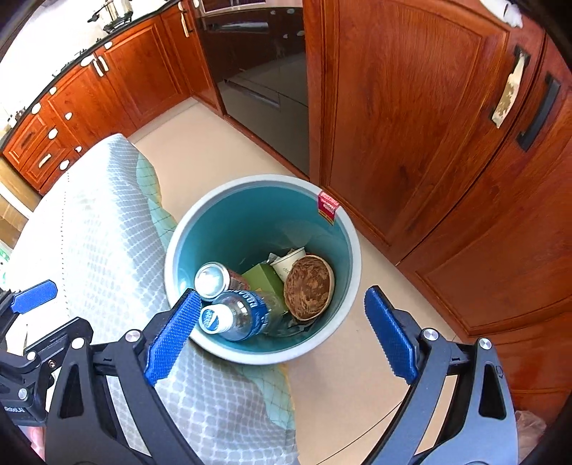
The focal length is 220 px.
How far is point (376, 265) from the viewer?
609 mm

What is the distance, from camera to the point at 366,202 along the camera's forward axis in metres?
0.492

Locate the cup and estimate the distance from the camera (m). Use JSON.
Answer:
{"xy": [288, 264], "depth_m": 0.372}

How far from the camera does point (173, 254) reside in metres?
0.247

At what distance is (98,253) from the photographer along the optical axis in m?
0.195

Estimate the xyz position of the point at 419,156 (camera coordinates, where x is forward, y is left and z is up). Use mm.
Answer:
(281, -213, 116)

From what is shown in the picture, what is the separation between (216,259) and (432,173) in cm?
37.5

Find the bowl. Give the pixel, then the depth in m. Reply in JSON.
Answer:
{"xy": [309, 288], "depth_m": 0.357}

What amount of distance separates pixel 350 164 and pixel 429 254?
258mm

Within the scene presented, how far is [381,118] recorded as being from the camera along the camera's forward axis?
299mm

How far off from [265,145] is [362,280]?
57.7cm

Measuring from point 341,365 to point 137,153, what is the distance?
77.0 centimetres

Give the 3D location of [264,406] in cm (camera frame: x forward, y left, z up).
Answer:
(18.9, 2.0, -19.6)

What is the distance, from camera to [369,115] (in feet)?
1.030

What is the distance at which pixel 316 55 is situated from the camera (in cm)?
29.1

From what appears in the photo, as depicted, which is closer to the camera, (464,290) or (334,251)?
(334,251)

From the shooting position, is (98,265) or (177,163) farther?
(177,163)

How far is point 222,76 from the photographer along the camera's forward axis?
64.8 cm

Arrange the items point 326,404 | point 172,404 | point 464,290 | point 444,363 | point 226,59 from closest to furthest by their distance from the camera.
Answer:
point 444,363 → point 172,404 → point 464,290 → point 326,404 → point 226,59

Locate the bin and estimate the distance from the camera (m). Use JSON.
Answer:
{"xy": [352, 229], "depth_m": 0.237}
